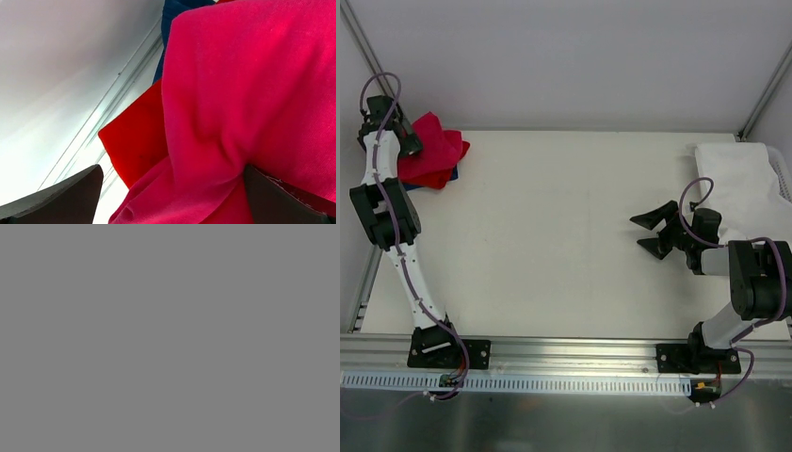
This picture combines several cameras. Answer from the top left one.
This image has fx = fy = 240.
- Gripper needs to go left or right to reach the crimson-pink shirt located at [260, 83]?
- Right.
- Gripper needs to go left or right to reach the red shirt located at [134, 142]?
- Left.
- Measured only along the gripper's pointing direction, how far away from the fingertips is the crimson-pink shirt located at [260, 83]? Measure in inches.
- 0.9 inches.
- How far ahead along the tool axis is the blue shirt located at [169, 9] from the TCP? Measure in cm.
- 11.6 centimetres.
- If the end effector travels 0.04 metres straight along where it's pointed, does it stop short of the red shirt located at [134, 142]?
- Nope.
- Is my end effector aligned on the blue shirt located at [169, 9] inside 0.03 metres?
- Nope.
